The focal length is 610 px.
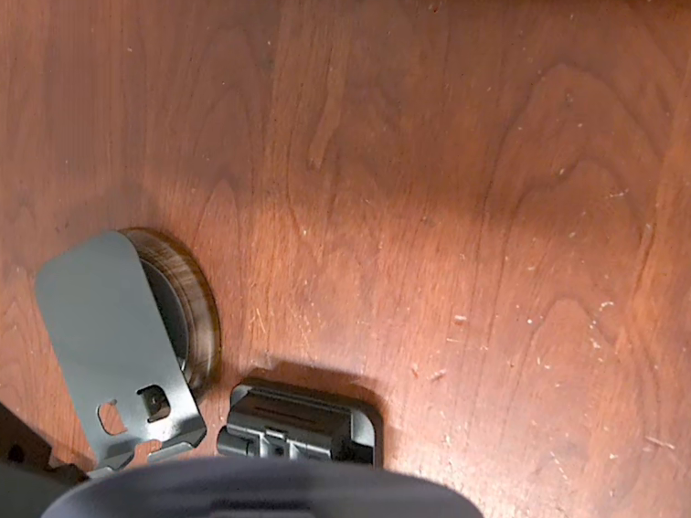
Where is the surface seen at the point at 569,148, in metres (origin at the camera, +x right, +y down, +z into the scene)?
(0.073, -0.035, 0.216)

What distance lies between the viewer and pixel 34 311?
1.092ft

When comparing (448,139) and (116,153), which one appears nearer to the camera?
(448,139)

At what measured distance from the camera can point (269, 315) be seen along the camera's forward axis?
272 mm

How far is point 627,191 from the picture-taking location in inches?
8.35

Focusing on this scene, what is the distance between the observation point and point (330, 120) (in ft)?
0.810

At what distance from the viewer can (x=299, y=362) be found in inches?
10.61

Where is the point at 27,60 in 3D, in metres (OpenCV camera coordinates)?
(-0.170, -0.099, 0.305)

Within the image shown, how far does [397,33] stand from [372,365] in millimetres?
122

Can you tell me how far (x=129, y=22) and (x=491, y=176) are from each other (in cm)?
17.8

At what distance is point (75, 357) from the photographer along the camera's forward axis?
0.289 meters

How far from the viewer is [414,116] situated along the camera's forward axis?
234 millimetres

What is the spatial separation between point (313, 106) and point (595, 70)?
0.102 m

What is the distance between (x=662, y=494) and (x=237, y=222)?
18.2cm

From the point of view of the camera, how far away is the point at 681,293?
0.693 feet

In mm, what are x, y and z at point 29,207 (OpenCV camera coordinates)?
(-176, -27, 321)

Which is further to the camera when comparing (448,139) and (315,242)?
(315,242)

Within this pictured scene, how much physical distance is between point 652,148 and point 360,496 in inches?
6.20

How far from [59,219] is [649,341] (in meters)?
0.272

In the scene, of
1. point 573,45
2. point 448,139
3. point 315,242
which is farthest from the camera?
point 315,242

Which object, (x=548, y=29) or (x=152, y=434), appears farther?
(x=152, y=434)

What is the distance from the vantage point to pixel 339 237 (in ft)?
0.831

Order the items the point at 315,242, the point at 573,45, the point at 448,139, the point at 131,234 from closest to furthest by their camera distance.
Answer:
the point at 573,45, the point at 448,139, the point at 315,242, the point at 131,234
